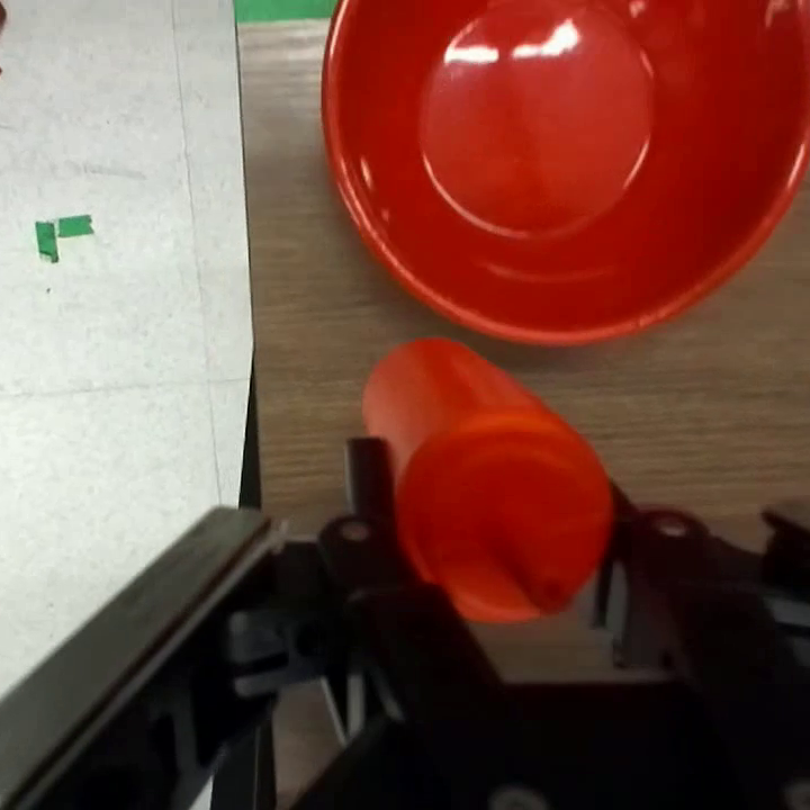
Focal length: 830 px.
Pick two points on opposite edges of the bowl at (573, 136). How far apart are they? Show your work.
Physical size ≈ 14.7 cm
Opposite edges: (332, 172), (802, 172)
Size in the image = 802 - 332 = 470 px
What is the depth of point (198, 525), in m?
0.13
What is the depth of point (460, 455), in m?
0.14
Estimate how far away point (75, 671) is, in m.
0.10
